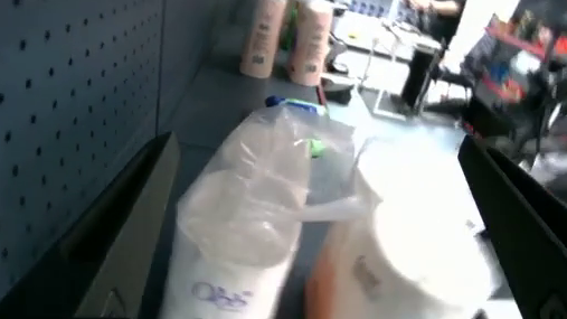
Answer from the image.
Is the spot at (535, 273) located more distant from the camera compared to the spot at (466, 283)?
Answer: no
quick q: the spot at (474, 168) farther from cam than the spot at (159, 275)?
Answer: no
Does the camera see the spot at (357, 231) from a shorter distance than the spot at (501, 227)?
Answer: no
Can you measure the spot at (474, 168) to the spot at (535, 273)? Tell me briefly.
Answer: Around 4.0 cm.
I want to know how far the spot at (361, 242) is from the camera. Tell me briefly.
Answer: About 25.0 cm from the camera.
distance from the spot at (466, 283) to the spot at (159, 275)? Tell me briefly.
Answer: Close to 27.3 cm.
